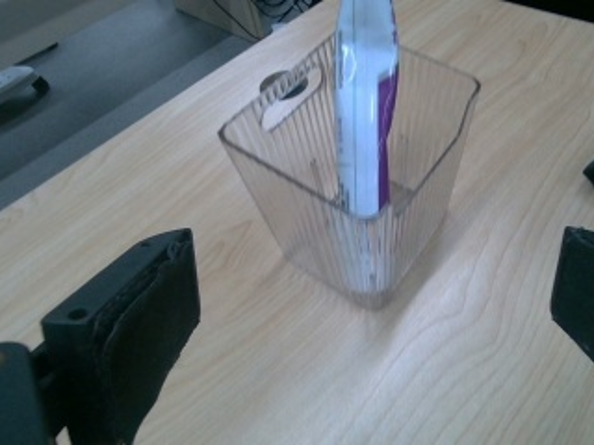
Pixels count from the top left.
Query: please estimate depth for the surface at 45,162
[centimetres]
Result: Roughly 139.0 centimetres from the viewpoint.
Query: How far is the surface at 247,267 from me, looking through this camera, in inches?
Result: The surface at 247,267 sits about 11.3 inches away.
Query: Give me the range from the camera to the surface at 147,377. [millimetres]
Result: Depth: 74 millimetres.
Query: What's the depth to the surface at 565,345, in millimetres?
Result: It's roughly 215 millimetres from the lens.
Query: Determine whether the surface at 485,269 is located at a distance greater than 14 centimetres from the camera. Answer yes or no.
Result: yes
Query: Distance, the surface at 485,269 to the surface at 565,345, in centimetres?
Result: About 6.1 centimetres.
